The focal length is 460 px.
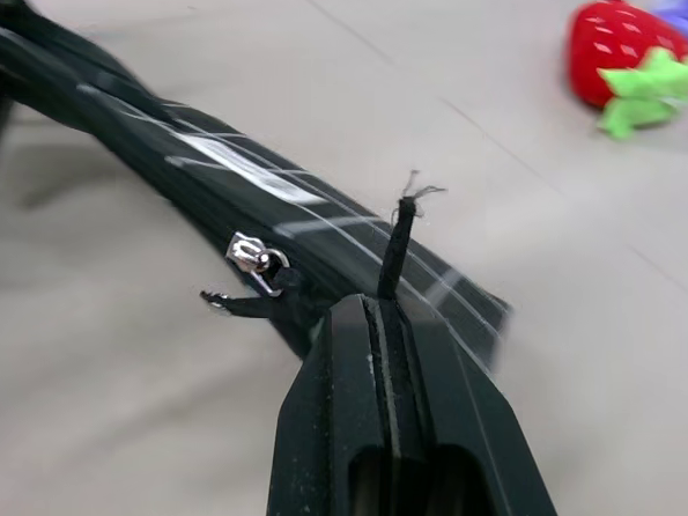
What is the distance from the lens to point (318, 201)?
0.492 ft

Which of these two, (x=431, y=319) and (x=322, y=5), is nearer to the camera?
(x=431, y=319)

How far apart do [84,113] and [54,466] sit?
0.432ft

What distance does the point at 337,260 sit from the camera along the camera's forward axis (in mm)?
124

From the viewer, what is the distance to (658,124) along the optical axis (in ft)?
1.137

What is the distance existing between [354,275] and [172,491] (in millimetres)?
110

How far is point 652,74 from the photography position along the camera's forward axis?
0.307m

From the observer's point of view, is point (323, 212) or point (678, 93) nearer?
point (323, 212)

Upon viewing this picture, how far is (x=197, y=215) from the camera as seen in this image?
0.144 metres

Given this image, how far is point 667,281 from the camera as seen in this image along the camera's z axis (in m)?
0.265

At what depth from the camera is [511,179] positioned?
294 millimetres

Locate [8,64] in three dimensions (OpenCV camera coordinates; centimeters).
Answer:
(-12.9, -7.5, 17.1)

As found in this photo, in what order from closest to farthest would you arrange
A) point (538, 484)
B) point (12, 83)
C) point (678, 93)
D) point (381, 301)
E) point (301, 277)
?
point (538, 484) → point (381, 301) → point (301, 277) → point (12, 83) → point (678, 93)

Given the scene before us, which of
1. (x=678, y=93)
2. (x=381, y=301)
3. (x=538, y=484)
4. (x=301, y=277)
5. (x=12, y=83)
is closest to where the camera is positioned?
(x=538, y=484)

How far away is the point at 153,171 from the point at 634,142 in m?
0.331

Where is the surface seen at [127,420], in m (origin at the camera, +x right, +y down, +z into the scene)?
(-0.084, 0.063, 0.173)

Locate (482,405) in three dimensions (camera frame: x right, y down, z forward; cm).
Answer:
(1.9, 2.0, 6.3)

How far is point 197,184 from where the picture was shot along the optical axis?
0.141 m

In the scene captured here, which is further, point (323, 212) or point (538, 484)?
point (323, 212)

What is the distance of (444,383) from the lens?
2.53 inches

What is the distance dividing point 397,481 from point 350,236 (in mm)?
86

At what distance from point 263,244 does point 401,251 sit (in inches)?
1.75

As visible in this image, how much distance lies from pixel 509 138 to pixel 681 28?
22.3cm
